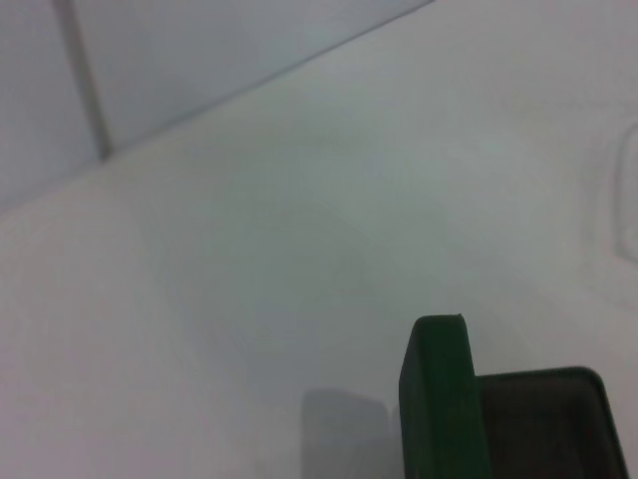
Prompt: closer one? point <617, 58> / point <275, 212>
(a) point <275, 212>
(b) point <617, 58>
Response: (a) point <275, 212>

Prompt: Camera distance of point <394, 83>?
(a) 24.4 inches
(b) 16.1 inches
(c) 37.0 inches
(d) 10.7 inches
Response: (b) 16.1 inches

Prompt: Find which of point <424, 130> and point <192, 270> lies farther from the camera.
(a) point <192, 270>
(b) point <424, 130>
Response: (b) point <424, 130>

